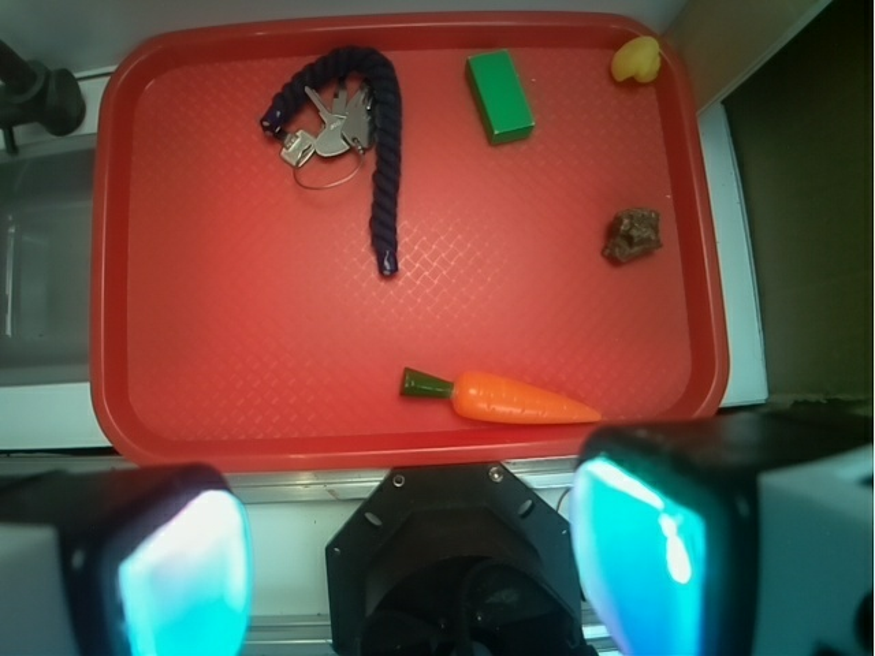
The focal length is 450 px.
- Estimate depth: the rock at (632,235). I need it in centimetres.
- ~29.5 cm
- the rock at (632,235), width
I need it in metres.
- ~0.035 m
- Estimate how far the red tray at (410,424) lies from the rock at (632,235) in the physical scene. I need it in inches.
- ~7.6 in
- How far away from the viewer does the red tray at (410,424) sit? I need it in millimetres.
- ~291 mm
